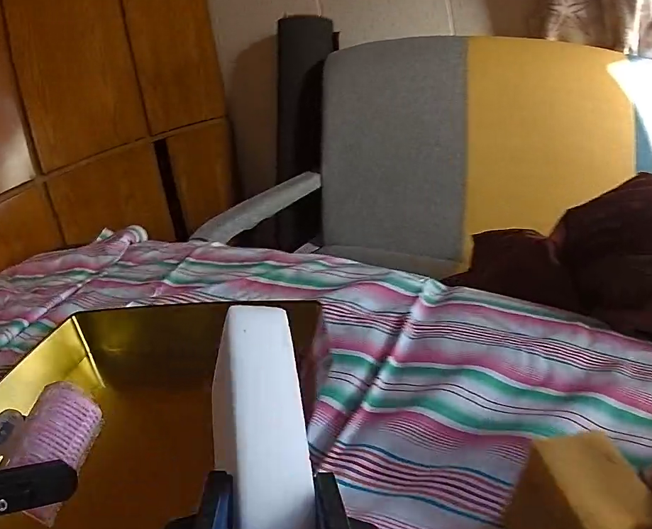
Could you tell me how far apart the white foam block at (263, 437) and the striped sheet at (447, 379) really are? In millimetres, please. roughly 245 millimeters
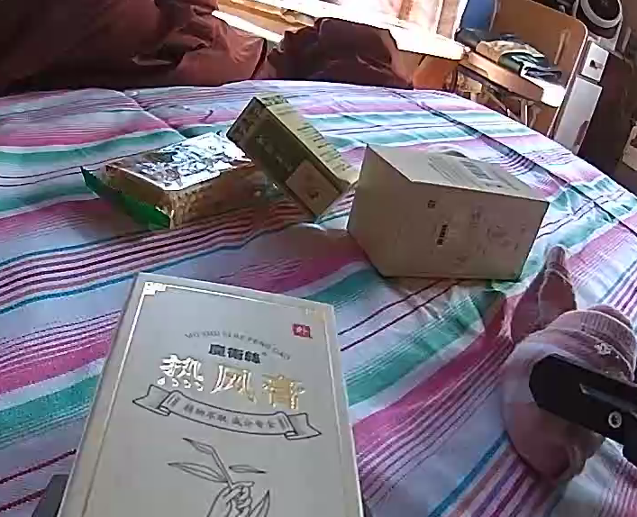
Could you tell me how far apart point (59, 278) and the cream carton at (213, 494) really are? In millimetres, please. roughly 149 millimeters
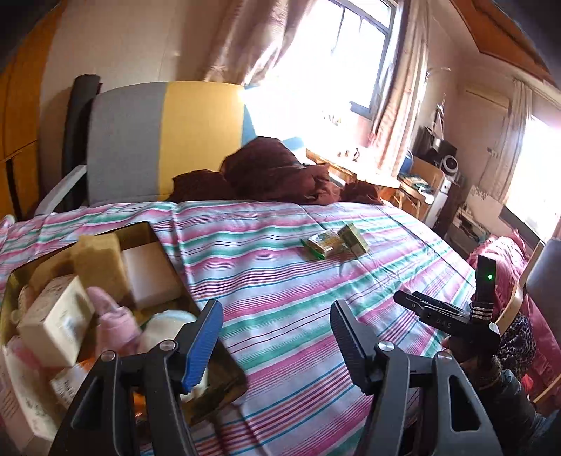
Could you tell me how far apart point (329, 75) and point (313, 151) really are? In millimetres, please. roughly 672 millimeters
